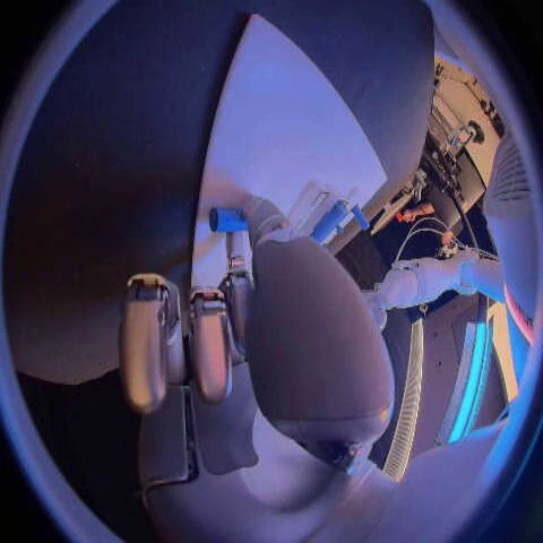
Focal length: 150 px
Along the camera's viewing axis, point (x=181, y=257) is 5.1 in out.
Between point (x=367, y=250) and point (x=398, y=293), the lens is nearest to point (x=398, y=293).
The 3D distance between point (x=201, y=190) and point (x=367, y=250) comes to 76.3 in.
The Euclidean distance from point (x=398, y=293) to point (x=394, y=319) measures 78.2 in.
